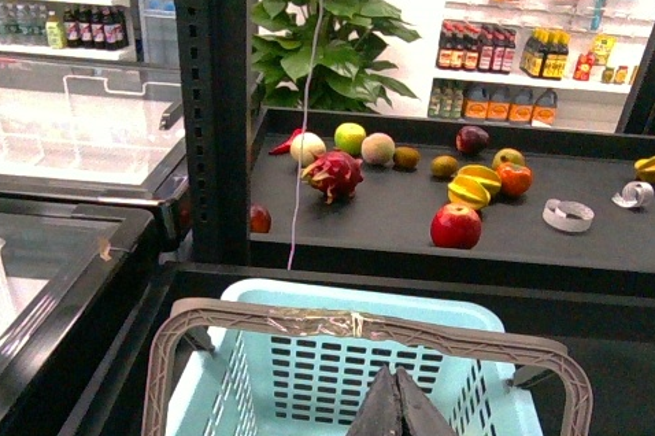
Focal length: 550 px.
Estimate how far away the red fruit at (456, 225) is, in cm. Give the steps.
Real size: about 9.3 cm
Opposite edges: (432, 224), (481, 227)
Apparent size = sqrt((481 - 432)^2 + (227 - 224)^2) = 49 px
Distance from the camera = focal length * real size / apparent size = 550 * 9.3 / 49 = 104.4 cm
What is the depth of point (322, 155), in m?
1.193
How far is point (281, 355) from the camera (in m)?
0.615
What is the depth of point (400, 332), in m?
0.348
